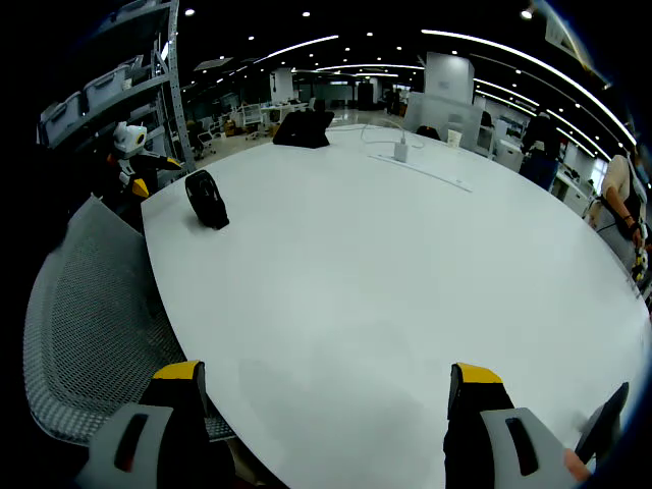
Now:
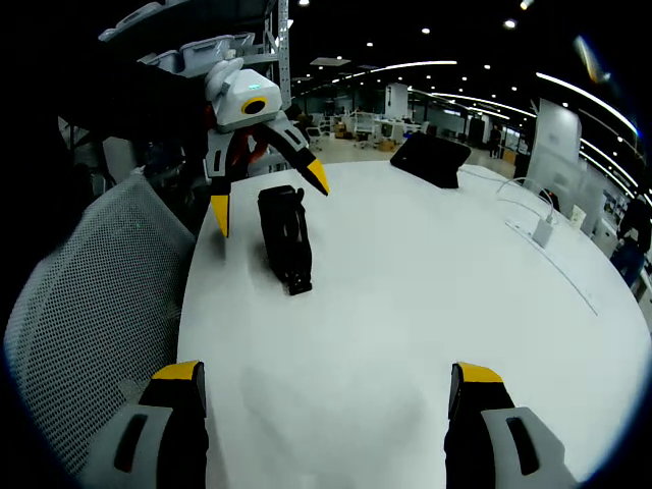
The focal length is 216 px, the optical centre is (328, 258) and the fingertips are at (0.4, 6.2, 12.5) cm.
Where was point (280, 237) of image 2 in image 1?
[204, 197]
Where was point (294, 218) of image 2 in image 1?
[210, 183]
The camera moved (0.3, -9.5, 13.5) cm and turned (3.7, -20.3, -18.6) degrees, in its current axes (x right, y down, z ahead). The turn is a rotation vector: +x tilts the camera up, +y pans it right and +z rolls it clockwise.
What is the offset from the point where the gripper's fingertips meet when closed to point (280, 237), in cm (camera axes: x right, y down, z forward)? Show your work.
Match in image 1: (204, 197)
Lens distortion: too large to triangulate
Estimated depth ≈ 20.9 cm
Right of the camera = (x - centre x) × depth / focal length = (280 - 328) × 20.9 / 216 = -4.6 cm
Down from the camera = (y - centre y) × depth / focal length = (237 - 258) × 20.9 / 216 = -2.0 cm
From the fingertips = (right, down, depth) - fingertips = (-4.6, -2.0, 20.9) - (0.4, 6.2, 12.5) = (-5.0, -8.2, 8.4) cm
If I closed now, would that point be between the fingertips? no
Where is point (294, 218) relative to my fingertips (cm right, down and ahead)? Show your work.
Match in image 1: (210, 183)
Lens distortion: too large to triangulate
Estimated depth ≈ 20.9 cm
Right of the camera = (x - centre x) × depth / focal length = (294 - 328) × 20.9 / 216 = -3.3 cm
Down from the camera = (y - centre y) × depth / focal length = (218 - 258) × 20.9 / 216 = -3.9 cm
From the fingertips = (right, down, depth) - fingertips = (-3.3, -3.9, 20.9) - (0.4, 6.2, 12.5) = (-3.7, -10.1, 8.4) cm
If I closed now, would that point be between the fingertips? no
